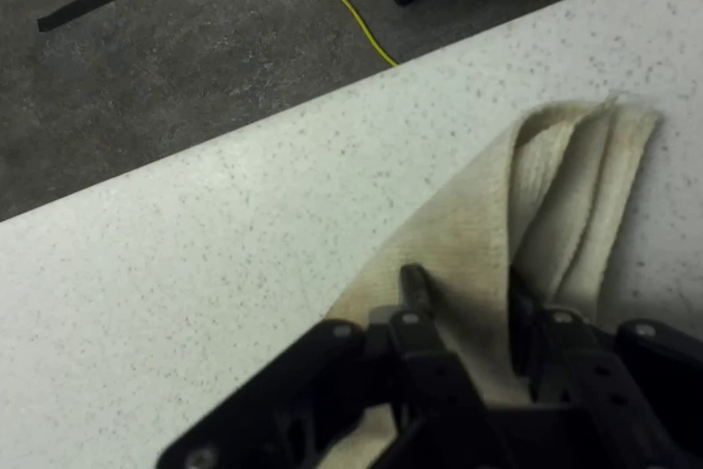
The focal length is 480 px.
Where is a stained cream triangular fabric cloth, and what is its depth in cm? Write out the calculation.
Location: (527, 210)
Edges: (451, 181), (595, 301)
Span in pixels = sqrt((595 - 451)**2 + (301 - 181)**2) = 187 px
Real span ~ 6.2 cm
Distance = focal length * real span / span in pixels = 480 * 6.2 / 187 = 15.9 cm
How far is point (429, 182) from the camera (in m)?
0.181
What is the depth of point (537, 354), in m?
0.130
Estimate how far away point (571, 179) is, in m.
0.152
